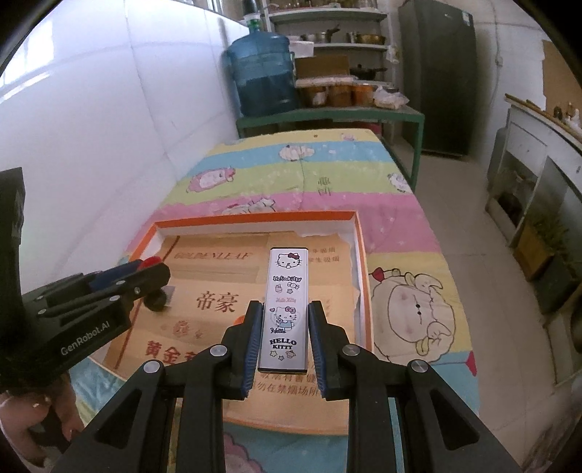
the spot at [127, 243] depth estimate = 34.9 cm
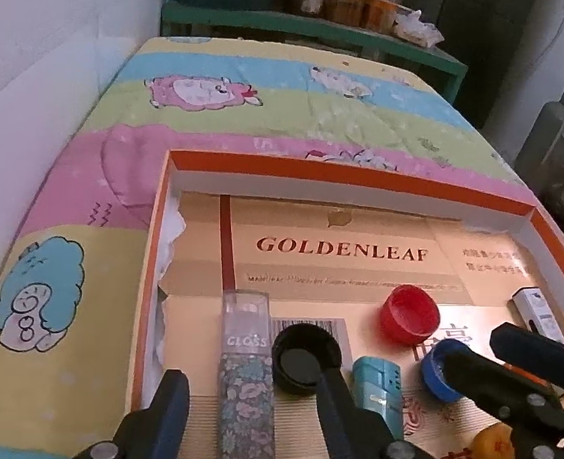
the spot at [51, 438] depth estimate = 11.0 cm
